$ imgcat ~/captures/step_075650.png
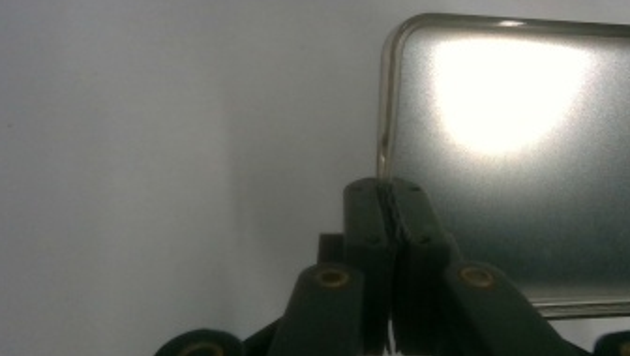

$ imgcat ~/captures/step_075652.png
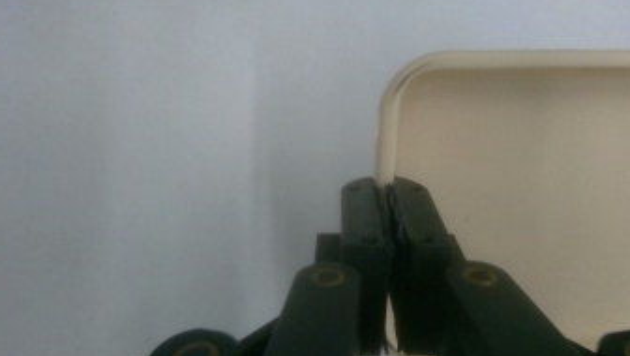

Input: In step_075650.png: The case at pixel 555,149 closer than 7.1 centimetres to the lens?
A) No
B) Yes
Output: A
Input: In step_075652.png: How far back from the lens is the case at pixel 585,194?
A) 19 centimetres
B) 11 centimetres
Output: B
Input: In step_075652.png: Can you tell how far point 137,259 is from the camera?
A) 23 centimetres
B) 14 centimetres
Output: B
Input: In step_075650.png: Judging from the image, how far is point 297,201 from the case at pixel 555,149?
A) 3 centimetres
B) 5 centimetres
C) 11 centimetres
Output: C
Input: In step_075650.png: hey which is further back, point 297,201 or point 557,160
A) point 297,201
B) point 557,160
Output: A
